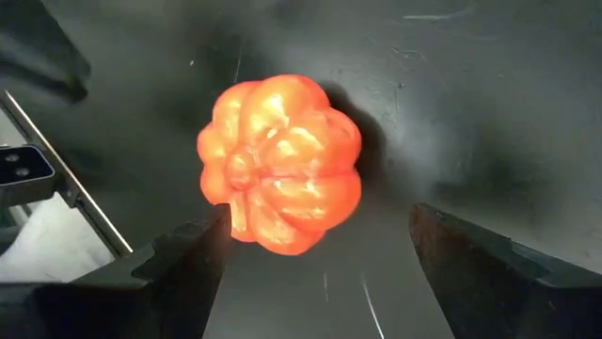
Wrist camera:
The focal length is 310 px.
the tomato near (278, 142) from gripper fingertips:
41 millimetres.
